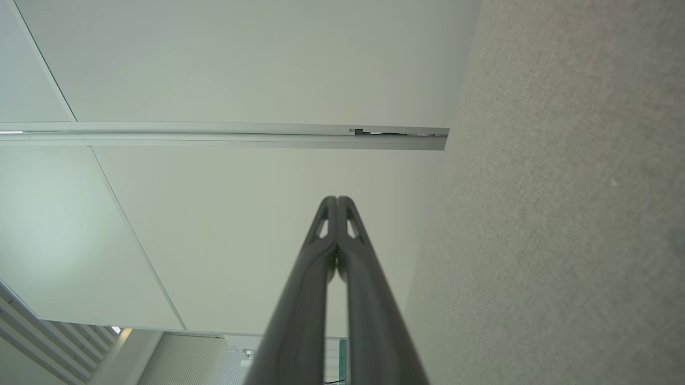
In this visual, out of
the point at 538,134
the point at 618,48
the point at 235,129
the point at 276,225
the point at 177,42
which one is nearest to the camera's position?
the point at 618,48

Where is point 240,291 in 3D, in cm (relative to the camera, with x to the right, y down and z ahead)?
(-40.5, 41.8, 105.7)

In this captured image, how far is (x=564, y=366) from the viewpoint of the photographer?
158mm

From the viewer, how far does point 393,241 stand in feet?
2.931

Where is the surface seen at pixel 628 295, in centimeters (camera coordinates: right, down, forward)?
(14.5, 5.4, 12.2)

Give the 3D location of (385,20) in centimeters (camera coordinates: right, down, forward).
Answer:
(9.4, -35.2, 53.8)

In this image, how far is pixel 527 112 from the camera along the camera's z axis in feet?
0.654

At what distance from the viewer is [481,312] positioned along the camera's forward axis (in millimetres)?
257

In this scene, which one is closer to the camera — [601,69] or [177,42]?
[601,69]

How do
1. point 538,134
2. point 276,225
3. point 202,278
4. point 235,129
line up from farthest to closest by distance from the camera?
1. point 202,278
2. point 276,225
3. point 235,129
4. point 538,134

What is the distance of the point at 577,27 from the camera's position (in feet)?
0.503

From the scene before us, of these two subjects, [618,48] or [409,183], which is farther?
[409,183]

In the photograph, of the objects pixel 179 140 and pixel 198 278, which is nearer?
pixel 179 140

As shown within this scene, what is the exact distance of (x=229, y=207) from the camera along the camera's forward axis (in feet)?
2.726

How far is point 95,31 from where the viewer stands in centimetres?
57.1

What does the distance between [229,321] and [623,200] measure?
138.8 cm

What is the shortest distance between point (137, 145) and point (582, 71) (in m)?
0.919

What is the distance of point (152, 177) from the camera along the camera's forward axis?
777 millimetres

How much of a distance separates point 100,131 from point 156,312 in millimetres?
861

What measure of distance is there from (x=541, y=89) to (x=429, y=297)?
34.8 centimetres

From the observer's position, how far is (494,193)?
24.2 centimetres

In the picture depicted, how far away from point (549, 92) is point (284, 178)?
2.189 ft

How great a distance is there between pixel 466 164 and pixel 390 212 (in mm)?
528
